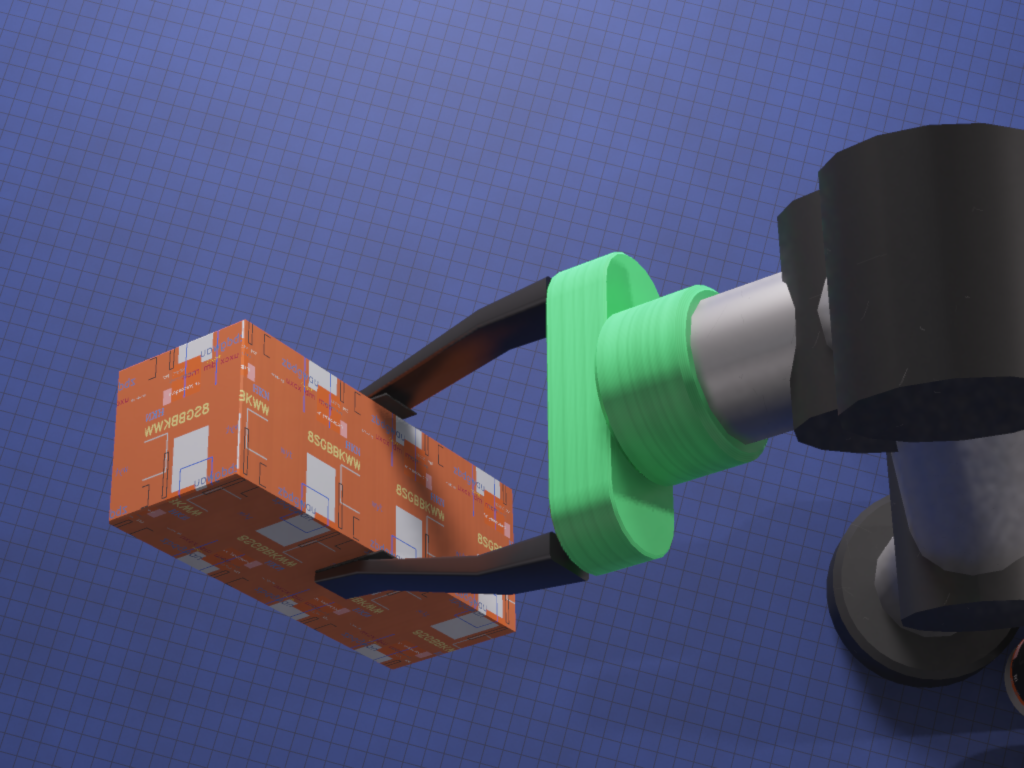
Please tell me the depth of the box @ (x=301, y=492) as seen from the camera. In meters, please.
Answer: 0.99
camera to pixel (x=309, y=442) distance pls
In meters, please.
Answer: 1.00
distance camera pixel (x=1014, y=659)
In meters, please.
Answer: 1.28
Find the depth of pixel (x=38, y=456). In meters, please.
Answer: 1.33
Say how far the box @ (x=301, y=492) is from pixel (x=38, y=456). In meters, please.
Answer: 0.39
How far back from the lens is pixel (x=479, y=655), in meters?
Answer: 1.30
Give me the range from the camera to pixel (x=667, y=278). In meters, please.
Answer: 1.37
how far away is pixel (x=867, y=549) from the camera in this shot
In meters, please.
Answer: 1.29
